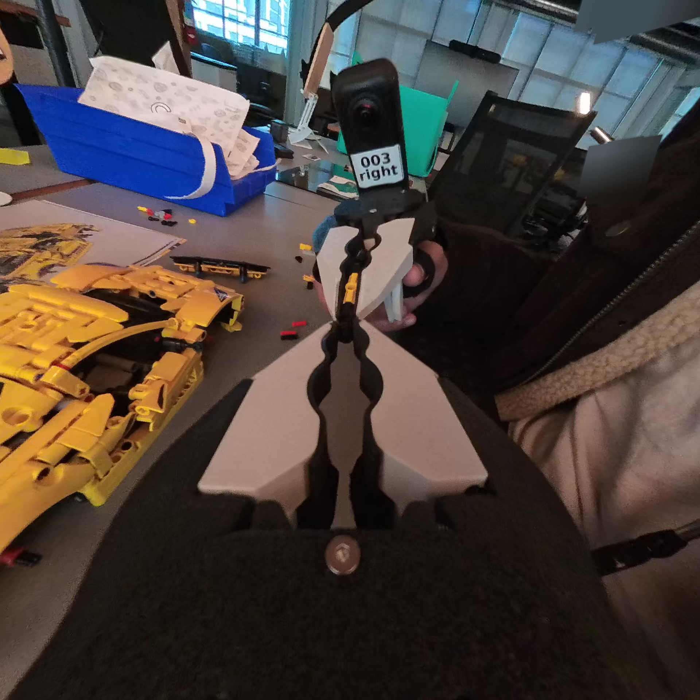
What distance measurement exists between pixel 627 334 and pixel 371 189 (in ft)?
0.737

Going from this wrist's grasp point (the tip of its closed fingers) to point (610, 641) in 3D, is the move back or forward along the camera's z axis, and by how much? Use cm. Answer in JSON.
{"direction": "back", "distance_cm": 10.9}

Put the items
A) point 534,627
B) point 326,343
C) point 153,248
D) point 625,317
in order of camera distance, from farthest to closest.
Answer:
point 153,248
point 625,317
point 326,343
point 534,627

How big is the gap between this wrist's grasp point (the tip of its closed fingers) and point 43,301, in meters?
0.177

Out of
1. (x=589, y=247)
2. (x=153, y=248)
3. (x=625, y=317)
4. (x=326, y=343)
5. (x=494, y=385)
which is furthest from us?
(x=153, y=248)

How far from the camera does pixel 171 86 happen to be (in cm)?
49.4

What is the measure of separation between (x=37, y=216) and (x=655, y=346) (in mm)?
620

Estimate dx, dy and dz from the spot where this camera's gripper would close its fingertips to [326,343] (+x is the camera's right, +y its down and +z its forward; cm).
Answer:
(-0.9, 1.2, -3.8)

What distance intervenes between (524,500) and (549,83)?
7454 millimetres

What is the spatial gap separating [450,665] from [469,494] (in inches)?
1.16

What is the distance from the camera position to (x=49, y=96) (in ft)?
1.282

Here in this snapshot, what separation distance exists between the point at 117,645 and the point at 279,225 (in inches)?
21.18

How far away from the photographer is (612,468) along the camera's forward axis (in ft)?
0.656

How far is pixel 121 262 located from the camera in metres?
0.322

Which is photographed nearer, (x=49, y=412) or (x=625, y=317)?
(x=49, y=412)

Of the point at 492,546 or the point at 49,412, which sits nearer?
the point at 492,546

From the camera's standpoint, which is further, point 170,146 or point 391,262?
point 170,146

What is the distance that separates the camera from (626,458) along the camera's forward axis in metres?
0.194

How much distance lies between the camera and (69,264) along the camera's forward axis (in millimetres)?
295

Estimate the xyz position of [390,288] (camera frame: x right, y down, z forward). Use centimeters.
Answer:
(2.4, -3.6, 17.2)

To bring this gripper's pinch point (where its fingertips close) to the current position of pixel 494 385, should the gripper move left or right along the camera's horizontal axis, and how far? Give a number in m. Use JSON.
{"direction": "right", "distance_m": 0.146}

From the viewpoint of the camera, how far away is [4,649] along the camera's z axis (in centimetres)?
11.8

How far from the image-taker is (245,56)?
4.850 metres

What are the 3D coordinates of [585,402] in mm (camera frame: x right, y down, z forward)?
(192, 43, 239)

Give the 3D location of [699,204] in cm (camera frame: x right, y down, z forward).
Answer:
(21.4, -8.9, 17.9)

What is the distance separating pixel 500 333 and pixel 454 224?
0.131 meters

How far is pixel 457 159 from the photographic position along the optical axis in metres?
1.204
